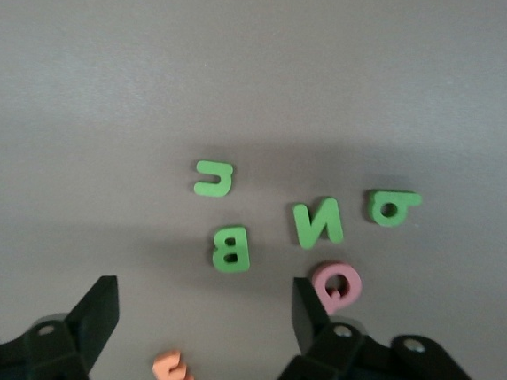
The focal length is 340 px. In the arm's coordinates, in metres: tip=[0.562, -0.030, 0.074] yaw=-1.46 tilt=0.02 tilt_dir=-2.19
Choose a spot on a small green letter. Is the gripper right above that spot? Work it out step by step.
Small green letter: at (230, 258)
Spot straight below the gripper: (210, 248)
Offset right in the image ~ 0.013 m
Offset up in the image ~ -0.008 m
Image right, in the arm's axes = (cos(yaw), sin(yaw)) = (cos(-1.46), sin(-1.46)) = (0.111, -0.994)
Image up, in the arm's axes = (-sin(yaw), cos(yaw)) = (0.994, 0.111)
Move = offset right * image right + offset up * image up = 0.013 * (0.111, -0.994) + (-0.008) * (0.994, 0.111) = (-0.007, -0.014) m
New position = tip + move = (0.562, -0.030) + (-0.007, -0.014) = (0.555, -0.044) m
Length of the move = sqrt((-0.007)**2 + (-0.014)**2) = 0.016 m
Lined up (within 0.02 m)? 0.016 < 0.02, so yes
